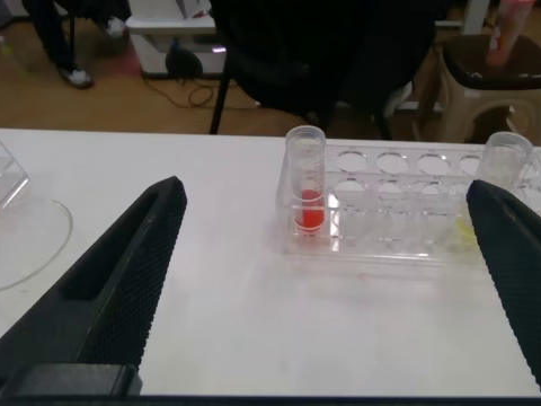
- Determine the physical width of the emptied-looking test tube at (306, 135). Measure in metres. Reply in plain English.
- The real width of the emptied-looking test tube at (306, 135) is roughly 0.027 metres.
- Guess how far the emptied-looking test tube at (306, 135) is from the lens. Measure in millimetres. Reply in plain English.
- From where the picture was taken, the emptied-looking test tube at (306, 135) is about 283 millimetres away.
